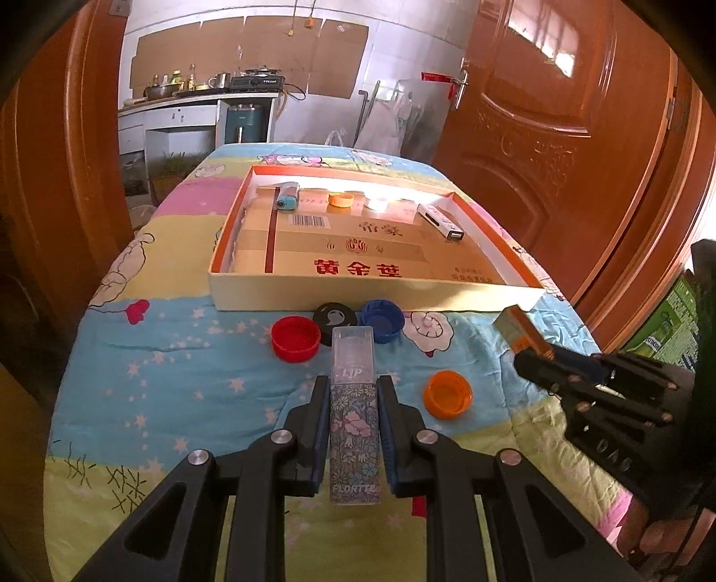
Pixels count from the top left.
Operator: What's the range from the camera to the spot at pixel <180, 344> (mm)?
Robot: The spot at pixel <180, 344> sits about 148 millimetres away.
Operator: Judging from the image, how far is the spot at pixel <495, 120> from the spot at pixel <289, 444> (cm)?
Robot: Around 99.2 centimetres, point to point.
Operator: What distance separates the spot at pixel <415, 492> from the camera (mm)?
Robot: I'd say 67 millimetres.
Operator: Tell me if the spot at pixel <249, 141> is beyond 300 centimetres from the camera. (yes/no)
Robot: No.
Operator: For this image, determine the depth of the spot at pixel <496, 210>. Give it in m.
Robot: I'd say 0.723 metres.
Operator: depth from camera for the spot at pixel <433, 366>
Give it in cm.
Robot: I'd say 18.1 centimetres.
